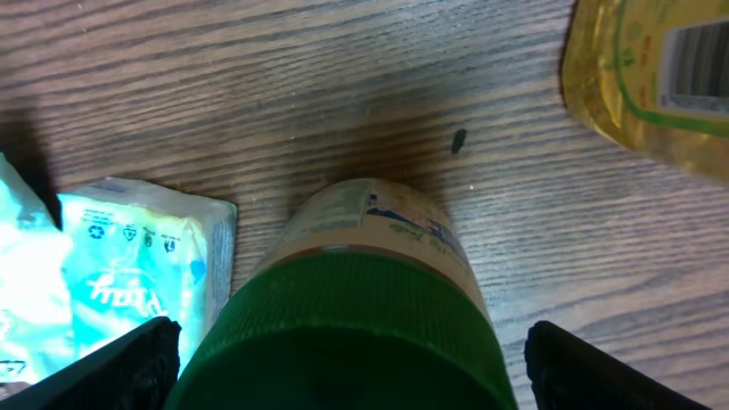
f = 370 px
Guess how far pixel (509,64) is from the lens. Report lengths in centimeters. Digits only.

11.8

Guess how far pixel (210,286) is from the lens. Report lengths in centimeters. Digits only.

13.0

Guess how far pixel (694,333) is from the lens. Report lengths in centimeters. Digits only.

14.3

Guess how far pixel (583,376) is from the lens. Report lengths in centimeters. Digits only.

7.1

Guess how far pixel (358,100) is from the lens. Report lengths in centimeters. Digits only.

12.6

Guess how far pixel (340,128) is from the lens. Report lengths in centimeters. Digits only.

12.9

